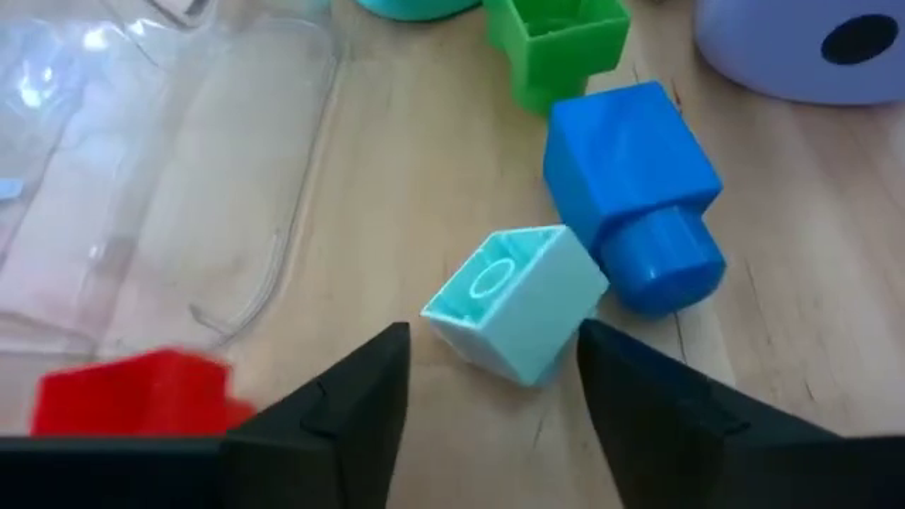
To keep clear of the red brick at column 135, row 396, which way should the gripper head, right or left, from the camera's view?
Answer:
right
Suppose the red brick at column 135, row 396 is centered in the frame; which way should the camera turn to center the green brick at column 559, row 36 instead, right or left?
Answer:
right
